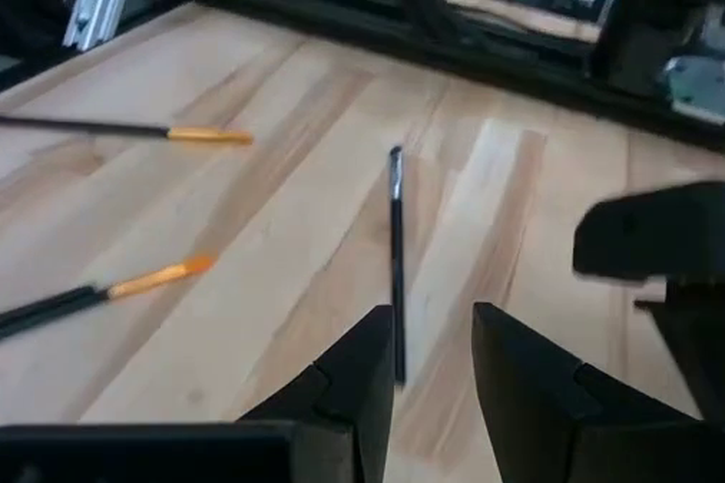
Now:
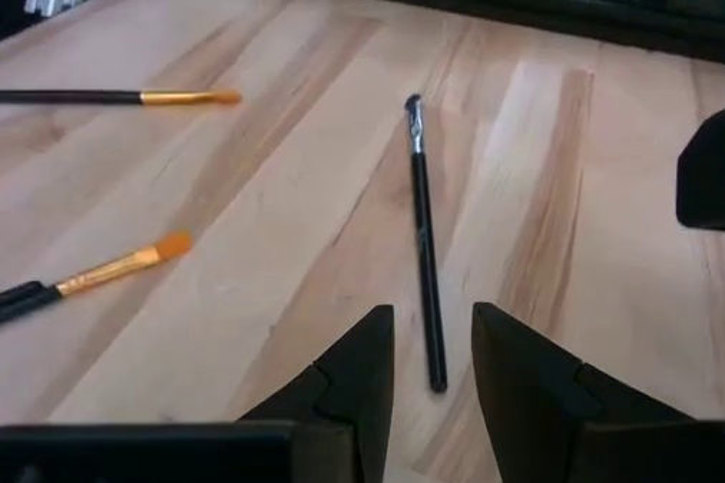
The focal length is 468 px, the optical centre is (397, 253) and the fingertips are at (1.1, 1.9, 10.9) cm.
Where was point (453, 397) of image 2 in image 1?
[410, 390]
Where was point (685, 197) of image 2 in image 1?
[578, 257]
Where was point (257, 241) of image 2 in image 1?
[264, 263]
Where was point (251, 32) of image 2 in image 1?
[261, 78]
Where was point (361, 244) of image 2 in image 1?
[347, 270]
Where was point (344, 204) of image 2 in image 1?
[335, 236]
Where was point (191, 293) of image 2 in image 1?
[212, 301]
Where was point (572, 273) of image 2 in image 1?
[509, 302]
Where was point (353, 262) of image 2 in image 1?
[339, 285]
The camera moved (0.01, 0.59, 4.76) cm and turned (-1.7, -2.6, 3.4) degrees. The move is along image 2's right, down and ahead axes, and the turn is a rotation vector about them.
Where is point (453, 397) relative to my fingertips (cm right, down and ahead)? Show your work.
Same point in image 1: (410, 390)
Lens distortion: small
With the camera's turn undone = (410, 390) rotated by (1.7, 2.6, -3.4) degrees = (439, 374)
Disparity in y = 374 - 397 = -23 px
Pixels from centre = 374 - 253 = 121 px
Depth = (focal length · move down - pixels from centre · move ahead) / disparity = (468 · 0.59 - 121 · 4.76) / (-23) = (276.12 - 575.96) / (-23) = -299.84 / (-23) = 13.0 cm
Right of the camera = (x - centre x) · depth / focal length = (453 - 397) · 13.0 / 468 = 1.6 cm
Down from the camera = (y - centre y) · depth / focal length = (397 - 253) · 13.0 / 468 = 4.0 cm
Offset = (right, down, depth) - fingertips = (1.6, 4.0, 13.0) - (1.1, 1.9, 10.9) = (0.5, 2.1, 2.1) cm
Between the fingers? no
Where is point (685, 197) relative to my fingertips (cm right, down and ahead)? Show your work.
Same point in image 1: (578, 257)
Lens distortion: small
With the camera's turn undone = (578, 257) rotated by (1.7, 2.6, -3.4) degrees = (602, 231)
Disparity in x = 602 - 685 = -83 px
Pixels from centre = 602 - 397 = 205 px
Depth = (focal length · move right - pixels from centre · move ahead) / disparity = (468 · 0.01 - 205 · 4.76) / (-83) = (4.68 - 975.8) / (-83) = -971.12 / (-83) = 11.7 cm
Right of the camera = (x - centre x) · depth / focal length = (685 - 397) · 11.7 / 468 = 7.2 cm
Down from the camera = (y - centre y) · depth / focal length = (197 - 253) · 11.7 / 468 = -1.4 cm
Offset = (right, down, depth) - fingertips = (7.2, -1.4, 11.7) - (1.1, 1.9, 10.9) = (6.1, -3.3, 0.8) cm
Between the fingers? no
